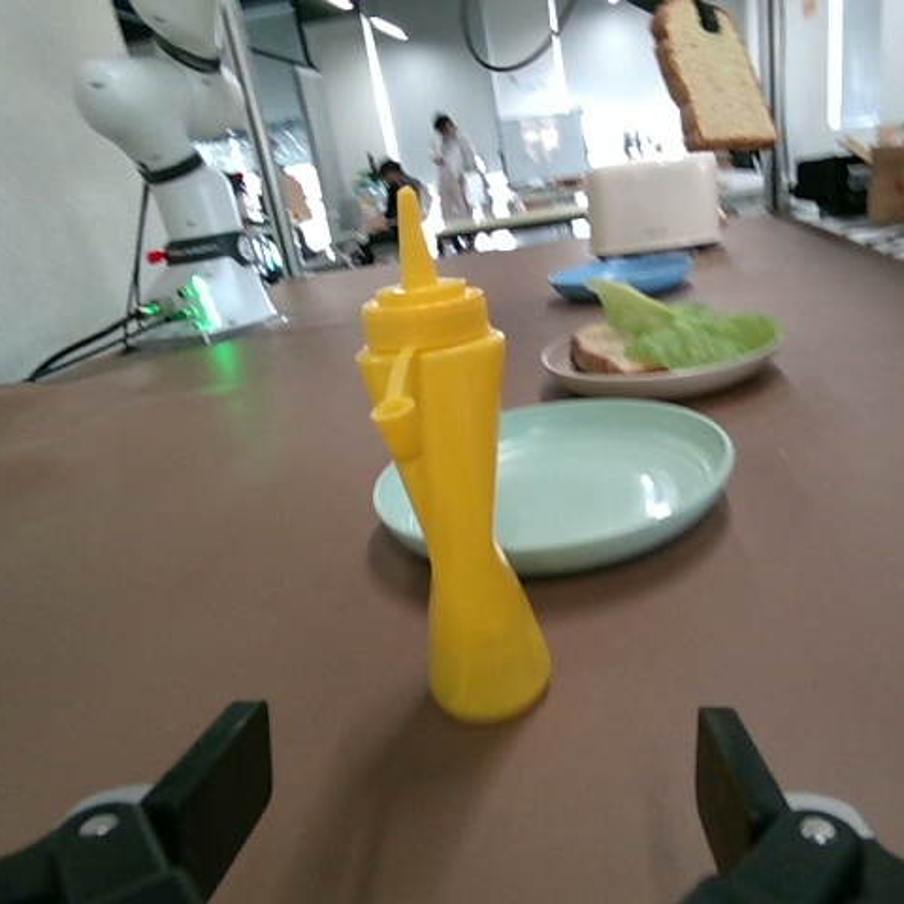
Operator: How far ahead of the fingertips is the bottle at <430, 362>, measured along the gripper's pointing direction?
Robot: 5.0 centimetres
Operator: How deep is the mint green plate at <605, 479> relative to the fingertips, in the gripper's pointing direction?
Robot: 26.1 centimetres
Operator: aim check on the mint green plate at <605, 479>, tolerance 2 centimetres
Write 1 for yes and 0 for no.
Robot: 0
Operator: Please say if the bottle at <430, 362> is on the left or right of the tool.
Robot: Left
